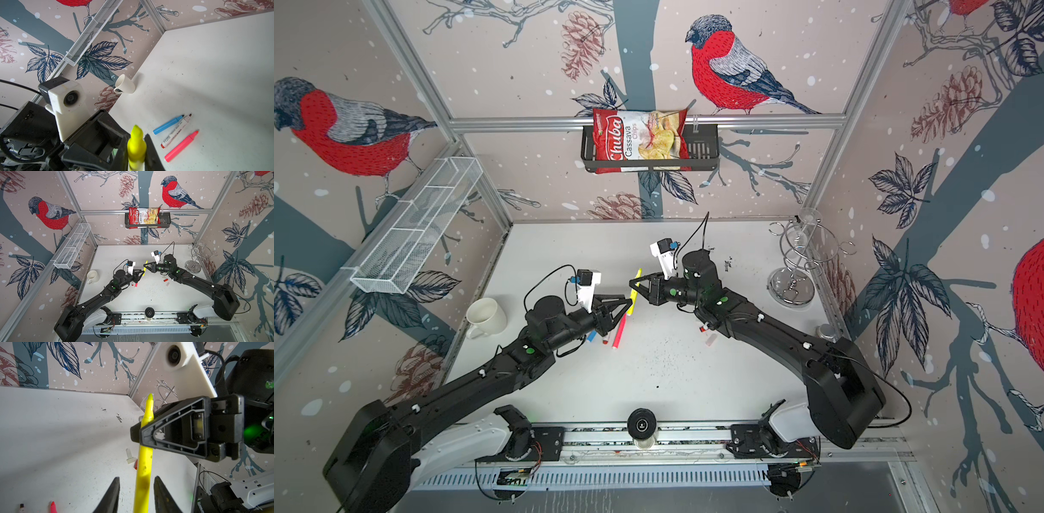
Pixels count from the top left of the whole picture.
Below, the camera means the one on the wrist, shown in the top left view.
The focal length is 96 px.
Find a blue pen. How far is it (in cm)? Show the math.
Location: (168, 124)
Endpoints: (153, 133), (184, 115)
Span in the image = sqrt((184 - 153)^2 + (133 - 115)^2) = 36 px
True span ≈ 11.8 cm
Distance from the camera = focal length * true span / span in the image = 96 * 11.8 / 36 = 31.5 cm
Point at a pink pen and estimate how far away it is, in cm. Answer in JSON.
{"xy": [181, 146], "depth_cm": 26.6}
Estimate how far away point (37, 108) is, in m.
0.169
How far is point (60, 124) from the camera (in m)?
0.132
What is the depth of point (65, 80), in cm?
13.2
